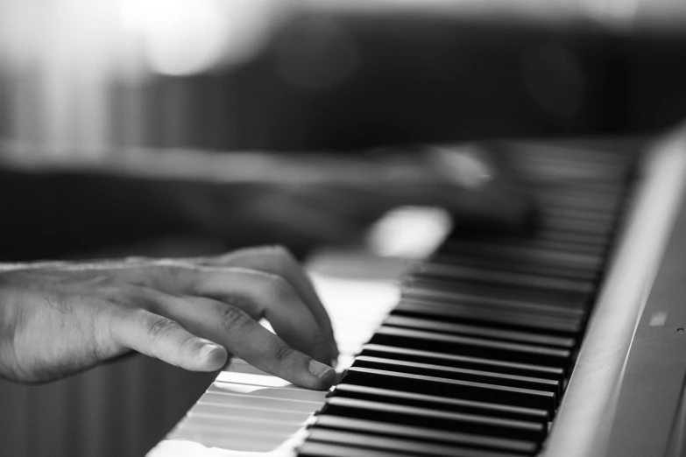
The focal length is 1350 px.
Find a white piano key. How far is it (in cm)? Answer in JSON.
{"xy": [259, 402], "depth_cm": 56.5}
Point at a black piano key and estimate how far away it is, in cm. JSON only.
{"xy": [427, 434], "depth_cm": 53.0}
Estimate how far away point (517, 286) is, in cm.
72.0
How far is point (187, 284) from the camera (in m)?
0.651
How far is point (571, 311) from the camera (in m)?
0.677
